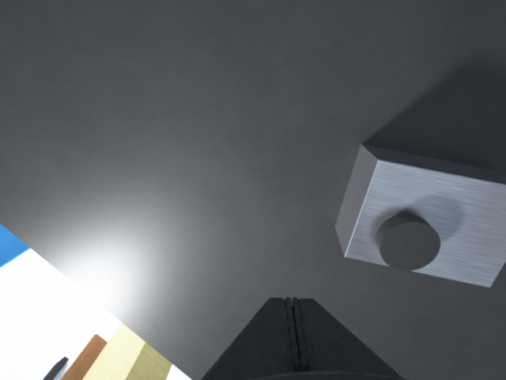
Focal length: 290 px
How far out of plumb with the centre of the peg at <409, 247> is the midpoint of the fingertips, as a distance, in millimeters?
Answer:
78
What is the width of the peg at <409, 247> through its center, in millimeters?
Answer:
36
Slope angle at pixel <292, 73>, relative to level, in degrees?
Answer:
0
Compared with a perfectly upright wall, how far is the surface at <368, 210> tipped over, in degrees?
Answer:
90
